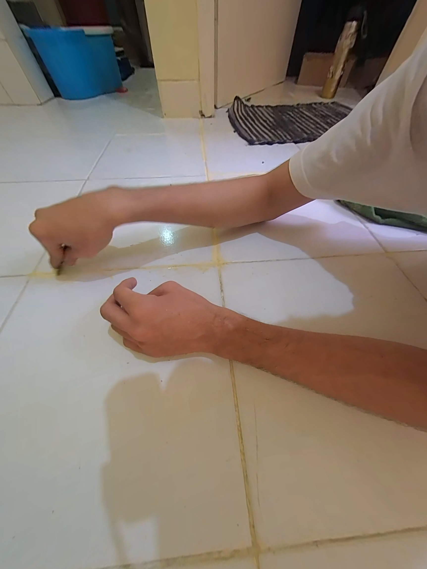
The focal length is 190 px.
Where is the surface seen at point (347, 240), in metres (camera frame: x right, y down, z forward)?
(0.255, -0.084, 0.358)

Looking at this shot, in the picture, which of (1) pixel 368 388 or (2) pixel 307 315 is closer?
(1) pixel 368 388

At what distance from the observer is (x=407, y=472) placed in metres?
0.182

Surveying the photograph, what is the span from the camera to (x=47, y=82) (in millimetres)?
875

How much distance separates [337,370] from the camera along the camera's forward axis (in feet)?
0.591

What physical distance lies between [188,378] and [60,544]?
0.524 ft

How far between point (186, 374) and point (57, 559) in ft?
0.552

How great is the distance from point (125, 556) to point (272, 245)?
1.276 ft

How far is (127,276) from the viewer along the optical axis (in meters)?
0.303

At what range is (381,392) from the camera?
172mm

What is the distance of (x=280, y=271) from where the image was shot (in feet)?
1.025

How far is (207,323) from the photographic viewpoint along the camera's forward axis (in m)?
0.202

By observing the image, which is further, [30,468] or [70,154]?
[70,154]

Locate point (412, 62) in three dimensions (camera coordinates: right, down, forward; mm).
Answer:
(189, -212, 180)

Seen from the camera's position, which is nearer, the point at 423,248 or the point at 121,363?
the point at 121,363

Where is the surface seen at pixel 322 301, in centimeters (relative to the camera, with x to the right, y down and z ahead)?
(16.3, 2.6, 28.1)

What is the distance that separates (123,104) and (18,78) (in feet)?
1.287

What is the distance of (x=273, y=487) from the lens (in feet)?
0.561

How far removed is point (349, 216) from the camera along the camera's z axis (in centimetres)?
38.8

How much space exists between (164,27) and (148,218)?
0.769m

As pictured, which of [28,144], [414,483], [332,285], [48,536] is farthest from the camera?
[28,144]

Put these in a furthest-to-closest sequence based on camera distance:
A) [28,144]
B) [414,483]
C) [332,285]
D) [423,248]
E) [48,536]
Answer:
1. [28,144]
2. [423,248]
3. [332,285]
4. [414,483]
5. [48,536]

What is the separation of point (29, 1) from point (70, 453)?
206.1cm
